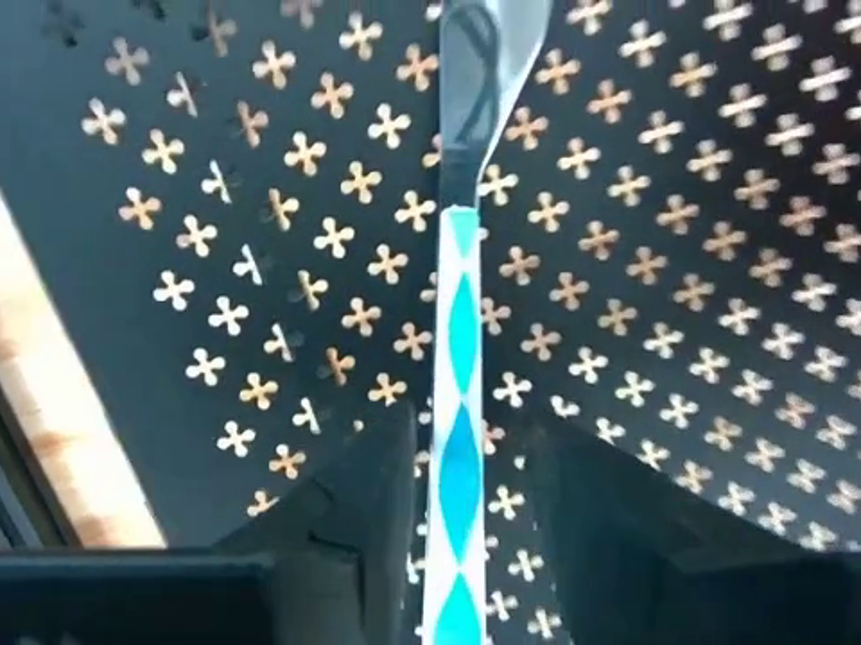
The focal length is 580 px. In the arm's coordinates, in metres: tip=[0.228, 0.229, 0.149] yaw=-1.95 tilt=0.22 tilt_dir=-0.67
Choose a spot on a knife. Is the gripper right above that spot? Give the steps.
Knife: at (458, 384)
Spot straight below the gripper: (470, 426)
Error right in the picture ≈ -0.002 m
Error up in the picture ≈ 0.008 m
Picture right, in the arm's axes = (cos(yaw), sin(yaw)) = (cos(-1.95), sin(-1.95)) = (-0.370, -0.929)
Picture up, in the arm's axes = (-sin(yaw), cos(yaw)) = (0.929, -0.370)
Move = error right * picture right + error up * picture up = -0.002 * (-0.370, -0.929) + 0.008 * (0.929, -0.370) = (0.008, -0.001) m
Goal = tip + move = (0.228, 0.229) + (0.008, -0.001) = (0.236, 0.228) m
Distance to move = sqrt(0.008^2 + (-0.001)^2) = 0.008 m
Lined up (within 0.02 m)? 0.008 < 0.02, so yes
